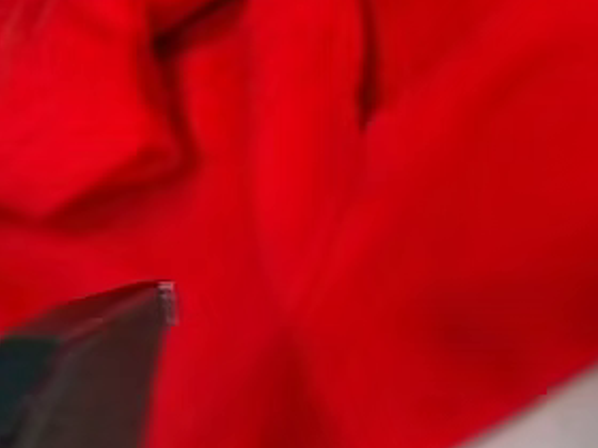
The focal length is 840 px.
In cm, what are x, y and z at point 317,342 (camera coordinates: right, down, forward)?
(0.3, 1.8, 12.8)

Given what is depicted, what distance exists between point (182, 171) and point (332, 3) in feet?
0.150

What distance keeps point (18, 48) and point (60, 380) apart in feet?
0.383

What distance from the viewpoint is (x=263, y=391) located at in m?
0.134

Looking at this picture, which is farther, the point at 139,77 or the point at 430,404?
the point at 139,77

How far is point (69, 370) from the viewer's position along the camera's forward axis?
0.074 metres

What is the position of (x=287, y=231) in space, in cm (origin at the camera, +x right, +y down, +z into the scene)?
(-0.2, 0.1, 13.4)

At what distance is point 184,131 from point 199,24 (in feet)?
0.072

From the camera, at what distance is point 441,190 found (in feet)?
0.384

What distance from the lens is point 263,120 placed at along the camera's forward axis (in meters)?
0.141

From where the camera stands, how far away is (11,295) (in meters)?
0.172

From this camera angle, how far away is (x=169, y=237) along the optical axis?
162mm

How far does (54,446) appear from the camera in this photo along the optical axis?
0.071 meters

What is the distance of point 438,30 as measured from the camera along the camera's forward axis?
130 mm

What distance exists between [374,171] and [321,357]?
29 millimetres

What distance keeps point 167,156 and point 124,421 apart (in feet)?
0.255

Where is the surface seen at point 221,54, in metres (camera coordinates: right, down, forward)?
(-0.014, -0.032, 0.163)

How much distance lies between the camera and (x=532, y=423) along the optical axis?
10.6 centimetres
